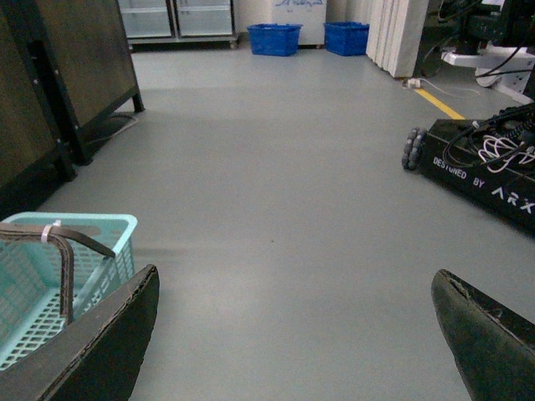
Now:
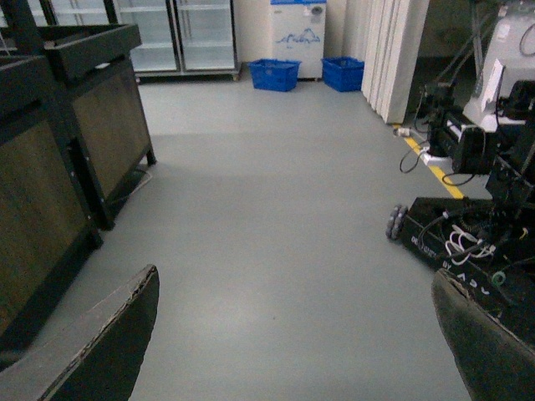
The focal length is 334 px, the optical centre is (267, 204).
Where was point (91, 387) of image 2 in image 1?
on the gripper
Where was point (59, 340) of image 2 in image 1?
on the gripper
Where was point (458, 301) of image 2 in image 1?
on the gripper
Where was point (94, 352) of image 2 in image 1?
on the gripper
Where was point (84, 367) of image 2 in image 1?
on the gripper
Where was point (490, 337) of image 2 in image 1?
on the gripper
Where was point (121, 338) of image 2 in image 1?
on the gripper
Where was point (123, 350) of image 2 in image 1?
on the gripper
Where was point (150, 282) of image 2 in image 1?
on the gripper
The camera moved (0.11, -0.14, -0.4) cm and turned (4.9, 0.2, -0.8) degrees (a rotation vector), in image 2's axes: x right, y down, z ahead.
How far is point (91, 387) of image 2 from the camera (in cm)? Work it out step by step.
Same point in image 1: it moves with the camera, so can't triangulate
Depth by eye: about 6.9 cm
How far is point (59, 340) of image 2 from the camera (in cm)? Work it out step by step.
Same point in image 1: it moves with the camera, so can't triangulate
Depth by eye: about 6.7 cm
